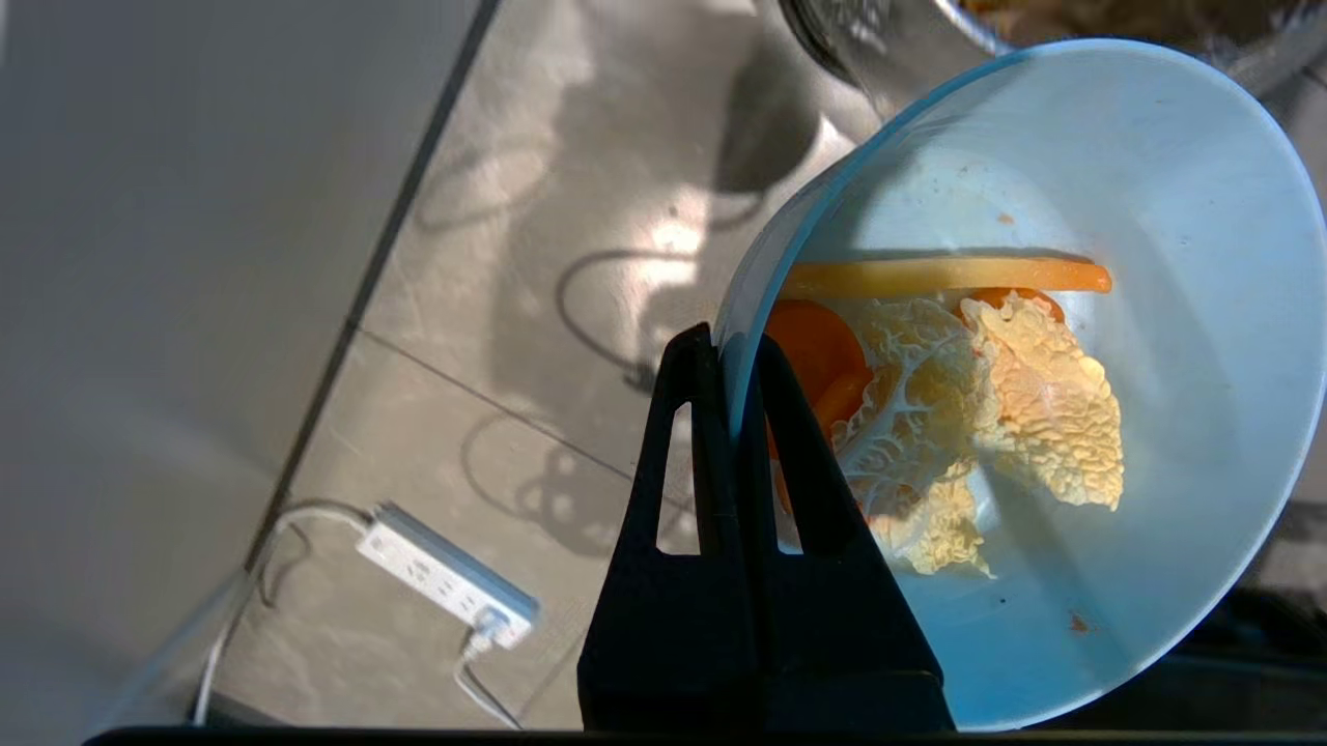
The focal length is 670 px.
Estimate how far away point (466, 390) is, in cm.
67.0
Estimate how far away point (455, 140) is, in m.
0.573
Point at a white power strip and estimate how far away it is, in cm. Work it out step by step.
Location: (407, 550)
Edge pixels: (371, 525), (529, 629)
Apparent span = sqrt((529 - 371)**2 + (629 - 525)**2) = 189 px
Actual span ~ 20.8 cm
Depth = focal length * actual span / apparent span = 670 * 20.8 / 189 = 73.7 cm
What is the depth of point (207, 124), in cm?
25.0
